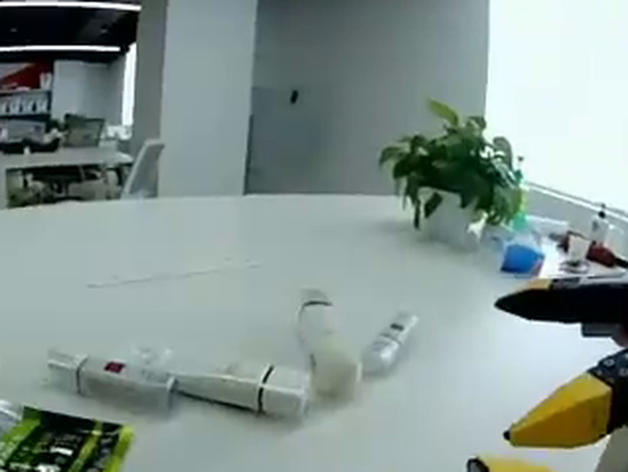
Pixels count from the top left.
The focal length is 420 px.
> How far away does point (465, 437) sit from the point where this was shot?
32.8 cm
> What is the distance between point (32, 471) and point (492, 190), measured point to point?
106.5 cm
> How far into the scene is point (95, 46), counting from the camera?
497.5 cm
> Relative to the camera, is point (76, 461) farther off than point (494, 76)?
no
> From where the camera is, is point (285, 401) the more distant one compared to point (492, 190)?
no
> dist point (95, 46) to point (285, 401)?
624.6 cm
